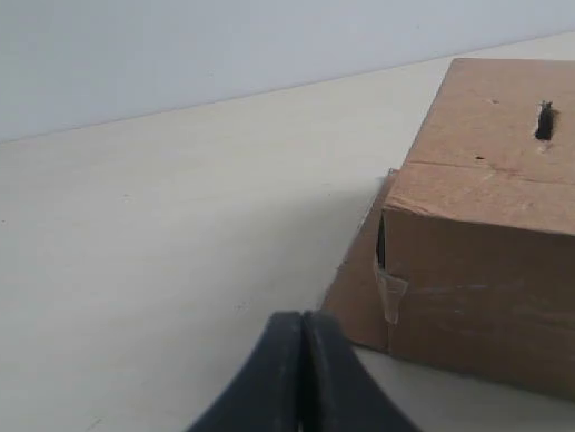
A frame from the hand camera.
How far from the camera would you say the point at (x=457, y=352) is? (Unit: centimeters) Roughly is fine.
roughly 30 cm

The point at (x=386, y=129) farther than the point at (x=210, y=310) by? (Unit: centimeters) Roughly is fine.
roughly 17 cm

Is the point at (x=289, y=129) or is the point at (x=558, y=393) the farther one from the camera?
the point at (x=289, y=129)

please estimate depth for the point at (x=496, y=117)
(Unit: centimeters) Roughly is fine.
roughly 31 cm

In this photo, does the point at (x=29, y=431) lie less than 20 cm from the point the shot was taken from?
nope

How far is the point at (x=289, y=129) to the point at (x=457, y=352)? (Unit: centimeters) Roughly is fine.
roughly 34 cm

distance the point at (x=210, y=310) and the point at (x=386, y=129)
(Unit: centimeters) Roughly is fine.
roughly 27 cm

